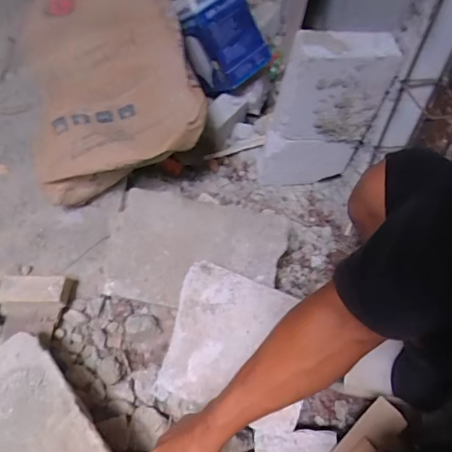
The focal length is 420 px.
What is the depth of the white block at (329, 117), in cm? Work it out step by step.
Edges: (352, 31), (306, 184)
True size: about 33.0 cm
Size in the image = sqrt((352 - 306)^2 + (184 - 31)^2) = 160 px
Depth = focal length * true size / size in the image = 420 * 33.0 / 160 = 86.6 cm
